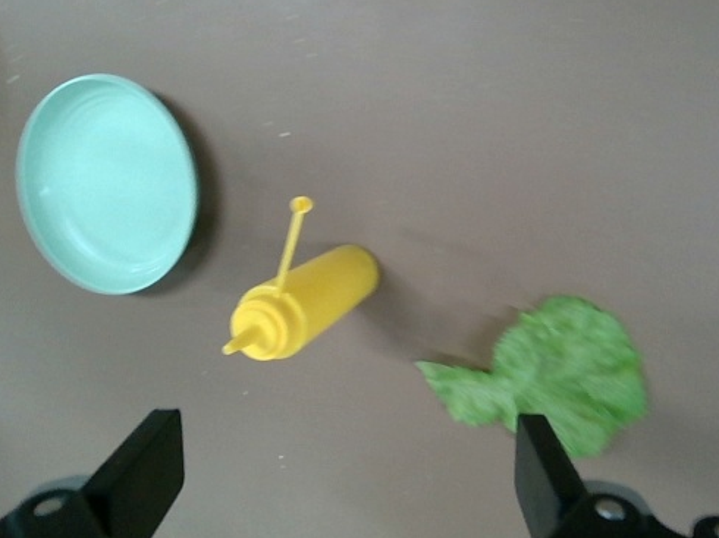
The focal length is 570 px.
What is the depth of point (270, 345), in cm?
33.3
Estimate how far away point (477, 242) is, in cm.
44.0
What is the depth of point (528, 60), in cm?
40.9
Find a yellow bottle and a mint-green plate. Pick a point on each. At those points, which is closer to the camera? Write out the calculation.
Yellow bottle: at (286, 311), depth ≈ 33.9 cm
Mint-green plate: at (106, 173), depth ≈ 53.5 cm
Depths: 33.9 < 53.5
Answer: yellow bottle
